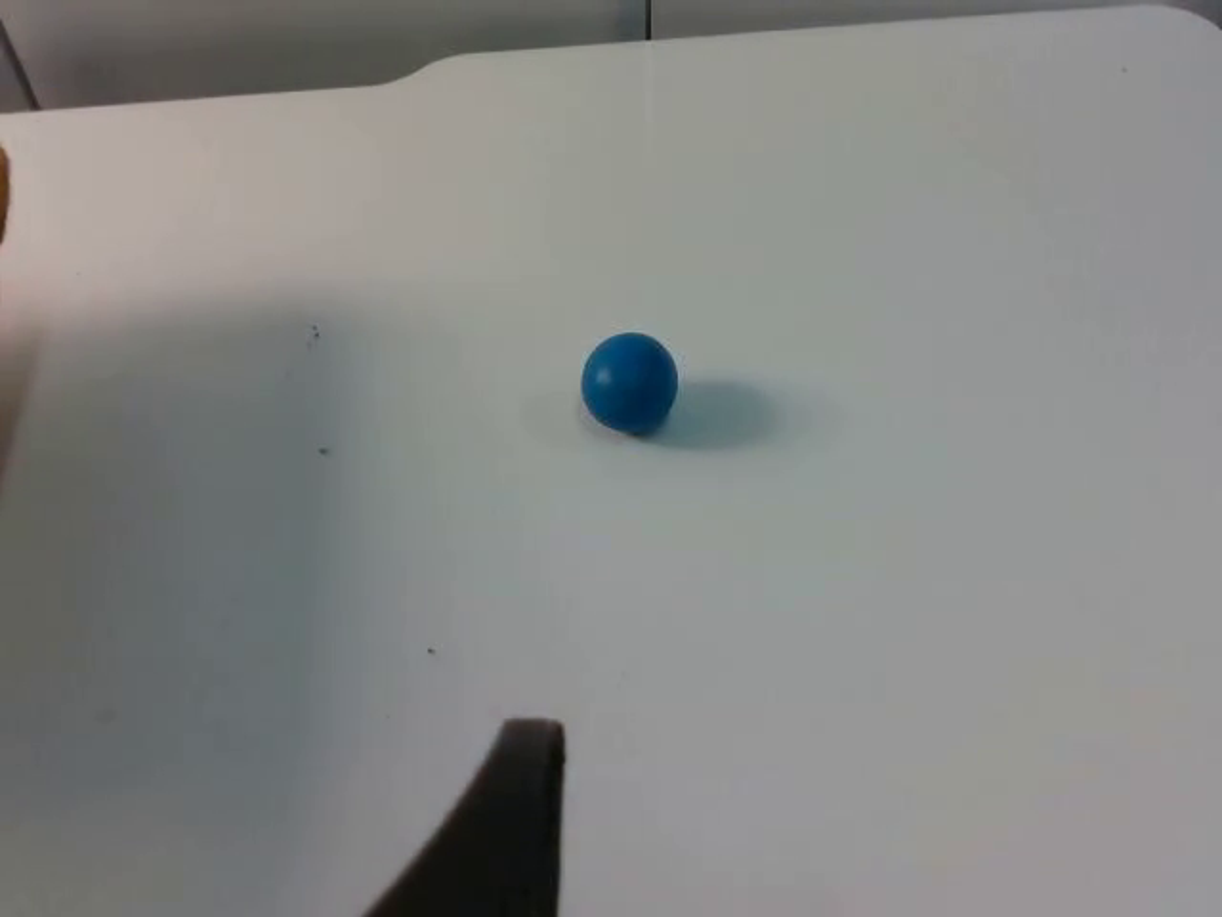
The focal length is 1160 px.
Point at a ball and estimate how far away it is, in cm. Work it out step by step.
Location: (629, 383)
Edge pixels: (616, 430), (643, 334)
Size in pixels = sqrt((643 - 616)^2 + (430 - 334)^2) = 100 px
True size ≈ 4.4 cm
Depth = focal length * true size / size in pixels = 1160 * 4.4 / 100 = 51.0 cm
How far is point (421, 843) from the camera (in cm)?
40.8
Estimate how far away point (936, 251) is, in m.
0.605
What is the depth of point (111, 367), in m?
0.567
